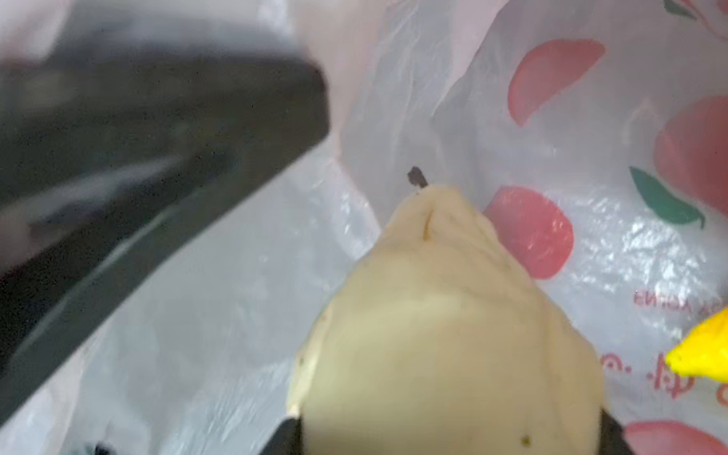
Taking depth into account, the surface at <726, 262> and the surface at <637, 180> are 50 mm apart.
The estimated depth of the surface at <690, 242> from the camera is 218 mm.
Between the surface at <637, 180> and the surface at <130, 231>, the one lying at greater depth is the surface at <637, 180>.
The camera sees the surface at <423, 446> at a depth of 82 mm.
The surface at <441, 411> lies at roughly 83 mm from the camera.
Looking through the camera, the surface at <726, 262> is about 208 mm away.
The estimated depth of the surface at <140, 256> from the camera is 94 mm.
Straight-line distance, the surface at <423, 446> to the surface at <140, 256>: 52 mm.
